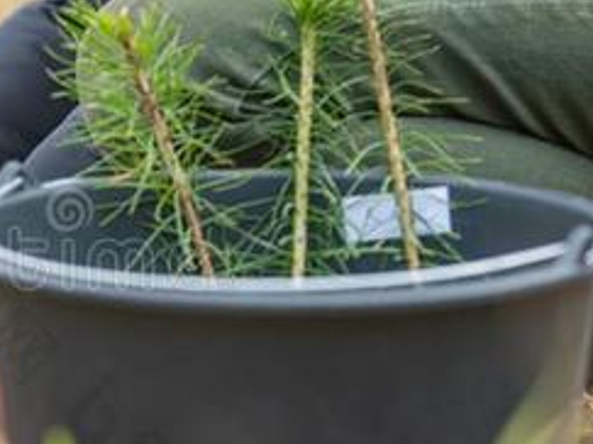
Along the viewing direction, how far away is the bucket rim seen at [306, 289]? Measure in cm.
103cm
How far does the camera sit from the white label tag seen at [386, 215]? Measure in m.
1.19m
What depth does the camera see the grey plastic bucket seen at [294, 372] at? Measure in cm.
104cm
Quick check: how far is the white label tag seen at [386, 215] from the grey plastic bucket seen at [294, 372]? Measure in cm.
18cm
